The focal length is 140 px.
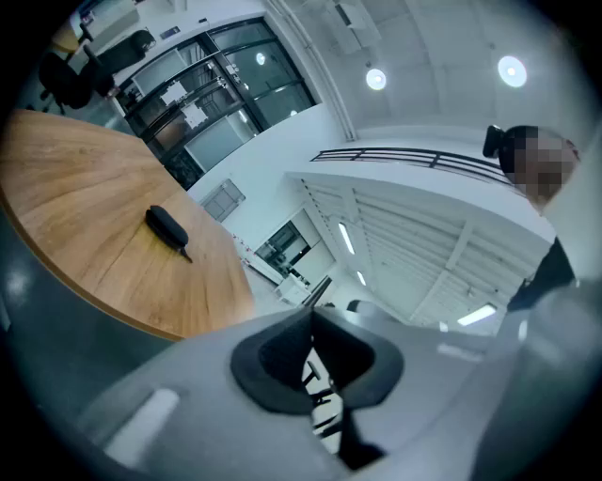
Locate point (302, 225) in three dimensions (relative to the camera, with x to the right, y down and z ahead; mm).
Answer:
(-163, -391, 4424)

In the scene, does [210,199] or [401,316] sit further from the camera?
[401,316]

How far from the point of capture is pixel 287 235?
14.365 feet

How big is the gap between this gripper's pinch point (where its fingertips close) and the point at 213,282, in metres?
0.43

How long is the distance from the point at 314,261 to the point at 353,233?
2.18 m

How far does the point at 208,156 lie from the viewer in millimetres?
2512

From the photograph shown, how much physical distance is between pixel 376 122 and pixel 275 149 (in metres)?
2.58

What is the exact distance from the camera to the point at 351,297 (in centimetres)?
487.6

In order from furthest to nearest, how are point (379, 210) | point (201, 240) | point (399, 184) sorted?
point (379, 210) → point (399, 184) → point (201, 240)

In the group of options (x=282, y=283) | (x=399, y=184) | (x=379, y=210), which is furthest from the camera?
(x=282, y=283)

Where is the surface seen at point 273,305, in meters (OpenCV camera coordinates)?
(-0.787, 1.552, 3.016)

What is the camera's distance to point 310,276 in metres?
5.25

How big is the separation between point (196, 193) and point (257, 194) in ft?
4.40

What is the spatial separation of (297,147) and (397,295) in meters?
4.74

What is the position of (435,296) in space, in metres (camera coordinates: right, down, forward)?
(2.459, 1.127, 2.072)

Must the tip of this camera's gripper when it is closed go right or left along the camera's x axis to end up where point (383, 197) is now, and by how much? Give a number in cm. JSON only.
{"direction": "right", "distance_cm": 110.1}

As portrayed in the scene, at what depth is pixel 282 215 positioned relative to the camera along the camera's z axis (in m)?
3.68

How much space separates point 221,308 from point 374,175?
1881 millimetres

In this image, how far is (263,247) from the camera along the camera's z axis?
4087mm

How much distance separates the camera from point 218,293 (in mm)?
377

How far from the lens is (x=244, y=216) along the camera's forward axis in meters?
3.15

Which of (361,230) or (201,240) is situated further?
(361,230)

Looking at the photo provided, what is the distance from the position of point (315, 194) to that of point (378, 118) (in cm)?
250.5

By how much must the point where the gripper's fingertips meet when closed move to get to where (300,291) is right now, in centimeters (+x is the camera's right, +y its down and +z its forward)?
(-20.5, 144.0, 368.8)

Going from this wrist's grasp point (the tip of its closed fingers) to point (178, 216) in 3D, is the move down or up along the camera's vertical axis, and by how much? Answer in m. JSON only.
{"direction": "up", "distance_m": 0.144}

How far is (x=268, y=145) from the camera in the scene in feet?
9.12

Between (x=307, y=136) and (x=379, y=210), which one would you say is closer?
(x=379, y=210)
